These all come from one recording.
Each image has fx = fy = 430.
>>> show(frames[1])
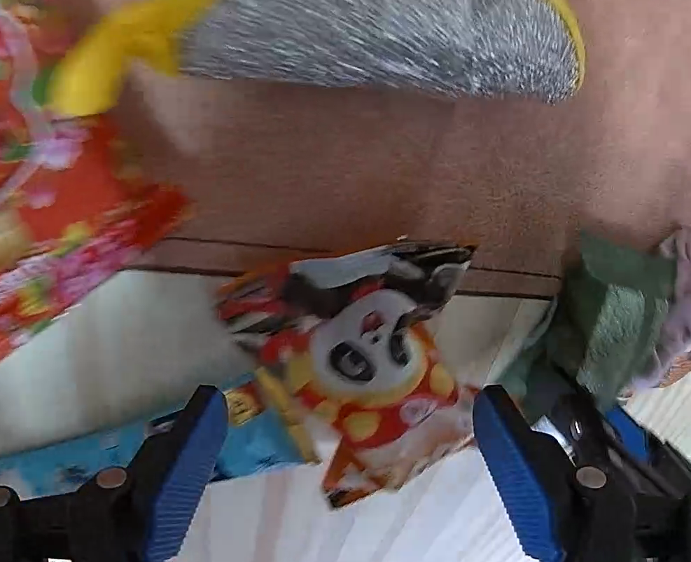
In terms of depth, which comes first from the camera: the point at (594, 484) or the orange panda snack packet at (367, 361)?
point at (594, 484)
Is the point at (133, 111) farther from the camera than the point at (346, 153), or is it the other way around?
point at (346, 153)
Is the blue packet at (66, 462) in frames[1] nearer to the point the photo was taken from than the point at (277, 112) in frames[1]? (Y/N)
N
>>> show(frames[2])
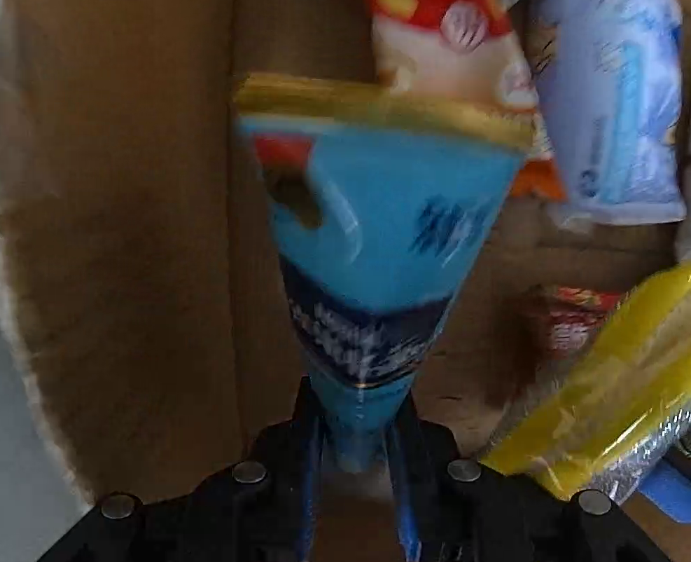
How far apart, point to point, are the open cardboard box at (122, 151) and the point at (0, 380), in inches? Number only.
6.0
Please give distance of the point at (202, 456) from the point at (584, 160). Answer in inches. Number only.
5.7
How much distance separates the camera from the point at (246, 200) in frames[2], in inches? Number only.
5.1
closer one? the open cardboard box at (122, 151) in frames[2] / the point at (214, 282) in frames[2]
open cardboard box at (122, 151) in frames[2]
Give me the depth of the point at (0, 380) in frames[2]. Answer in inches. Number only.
5.7
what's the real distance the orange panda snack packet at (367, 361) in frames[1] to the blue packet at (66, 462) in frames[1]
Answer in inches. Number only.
4.9
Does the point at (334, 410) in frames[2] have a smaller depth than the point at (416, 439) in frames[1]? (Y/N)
Y
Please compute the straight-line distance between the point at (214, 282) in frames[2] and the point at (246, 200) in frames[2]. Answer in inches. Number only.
1.1
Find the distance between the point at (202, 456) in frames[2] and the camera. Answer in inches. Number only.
5.0
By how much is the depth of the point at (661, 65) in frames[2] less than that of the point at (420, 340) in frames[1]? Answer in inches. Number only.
1.9
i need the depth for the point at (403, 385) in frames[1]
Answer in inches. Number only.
4.9
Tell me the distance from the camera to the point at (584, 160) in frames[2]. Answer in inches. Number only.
3.7
